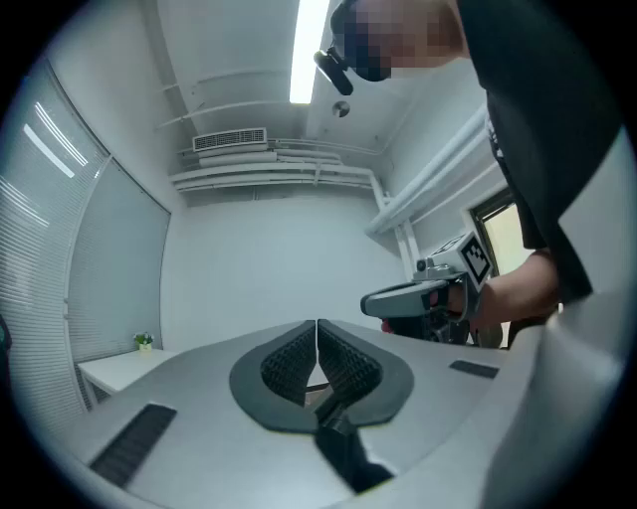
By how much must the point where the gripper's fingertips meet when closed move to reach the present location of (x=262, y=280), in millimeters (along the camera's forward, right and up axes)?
(1746, -738, -305)

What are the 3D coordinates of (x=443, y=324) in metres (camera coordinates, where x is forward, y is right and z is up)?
(0.138, 0.148, -0.085)

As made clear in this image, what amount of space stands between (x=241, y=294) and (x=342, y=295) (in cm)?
134.5

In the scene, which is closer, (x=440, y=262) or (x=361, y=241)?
(x=440, y=262)

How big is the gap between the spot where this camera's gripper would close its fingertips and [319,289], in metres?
1.92

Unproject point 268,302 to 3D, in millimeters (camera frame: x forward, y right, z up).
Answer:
(1796, -638, -628)

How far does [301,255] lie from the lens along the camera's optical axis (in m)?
2.06

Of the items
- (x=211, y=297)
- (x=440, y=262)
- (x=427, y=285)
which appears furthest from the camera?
(x=211, y=297)

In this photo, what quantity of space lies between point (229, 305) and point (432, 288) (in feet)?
6.80

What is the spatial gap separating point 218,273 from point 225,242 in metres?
0.45

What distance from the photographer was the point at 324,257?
212.3 cm

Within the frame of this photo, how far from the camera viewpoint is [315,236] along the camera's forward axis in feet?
7.19

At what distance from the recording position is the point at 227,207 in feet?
6.65

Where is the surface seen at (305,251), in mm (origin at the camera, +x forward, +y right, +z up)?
(2093, -192, 31)

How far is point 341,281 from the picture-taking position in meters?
2.08

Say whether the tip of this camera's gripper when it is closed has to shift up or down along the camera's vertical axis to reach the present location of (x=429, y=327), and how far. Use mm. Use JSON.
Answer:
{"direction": "down", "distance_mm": 35}

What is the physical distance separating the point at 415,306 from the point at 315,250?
199.6 cm

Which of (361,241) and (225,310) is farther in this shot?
(361,241)

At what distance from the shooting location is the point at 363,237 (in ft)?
7.76

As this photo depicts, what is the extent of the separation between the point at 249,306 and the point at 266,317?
0.25 meters

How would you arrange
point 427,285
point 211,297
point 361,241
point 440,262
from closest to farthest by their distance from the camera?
1. point 427,285
2. point 440,262
3. point 211,297
4. point 361,241

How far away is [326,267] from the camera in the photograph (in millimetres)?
2087

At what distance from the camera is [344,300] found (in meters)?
2.01

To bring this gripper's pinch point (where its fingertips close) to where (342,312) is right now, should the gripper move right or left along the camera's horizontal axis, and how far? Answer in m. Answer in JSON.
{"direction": "right", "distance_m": 0.321}

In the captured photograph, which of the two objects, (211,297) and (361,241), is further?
(361,241)

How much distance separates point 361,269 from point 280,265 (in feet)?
3.88

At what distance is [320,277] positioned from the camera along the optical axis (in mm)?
2030
